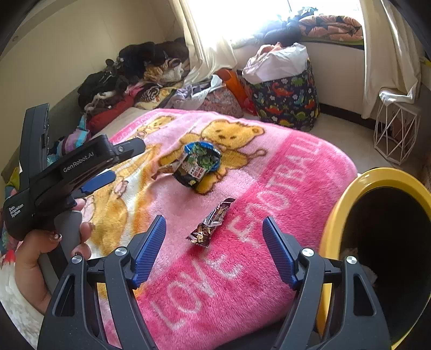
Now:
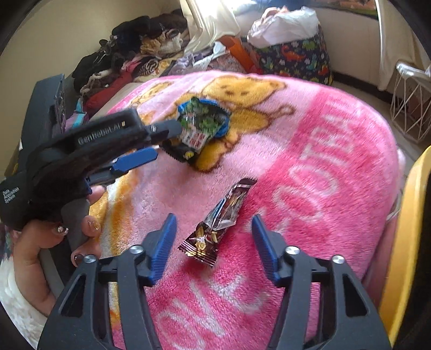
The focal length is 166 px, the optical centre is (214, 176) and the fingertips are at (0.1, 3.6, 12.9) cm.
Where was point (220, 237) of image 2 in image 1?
[212, 232]
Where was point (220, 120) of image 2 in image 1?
[214, 160]
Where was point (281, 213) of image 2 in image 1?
[249, 219]
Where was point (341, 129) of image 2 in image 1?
[298, 165]
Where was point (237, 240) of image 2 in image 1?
[222, 234]
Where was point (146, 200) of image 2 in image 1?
[160, 211]
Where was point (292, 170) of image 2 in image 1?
[259, 193]
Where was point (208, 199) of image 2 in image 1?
[205, 211]
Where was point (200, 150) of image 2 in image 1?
[200, 179]
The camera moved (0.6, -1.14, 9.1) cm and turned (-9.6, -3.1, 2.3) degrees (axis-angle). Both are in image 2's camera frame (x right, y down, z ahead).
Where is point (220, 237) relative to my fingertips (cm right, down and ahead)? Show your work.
In image 1: (212, 232)
Lens distortion: small
With the camera's turn undone = (212, 232) rotated by (9.6, 3.1, -2.3) degrees = (223, 202)
Parallax in y = 202 - 237 = -35 px
Pixels from centre = 202 - 176 = 26 px
Depth = (focal length · move down - pixels from centre · move ahead) / parallax = (166 · (-1.14) - 26 · 9.1) / (-35) = (-189.24 - 236.6) / (-35) = -425.84 / (-35) = 12.2 cm
Right of the camera ≈ 0.5 cm
Down from the camera ≈ 4.7 cm
Offset = (right, down, depth) - fingertips = (0.5, 4.7, 12.2) - (0.1, 3.6, 12.9) = (0.4, 1.1, -0.7) cm
Between the fingers? yes
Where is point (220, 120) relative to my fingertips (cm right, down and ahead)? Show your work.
In image 1: (214, 160)
Lens distortion: too large to triangulate
Depth by eye ≈ 17.5 cm
Right of the camera ≈ 0.7 cm
Down from the camera ≈ -6.2 cm
Offset = (right, down, depth) - fingertips = (0.7, -6.2, 17.5) - (0.1, 3.6, 12.9) = (0.6, -9.8, 4.6) cm
Between the fingers? no
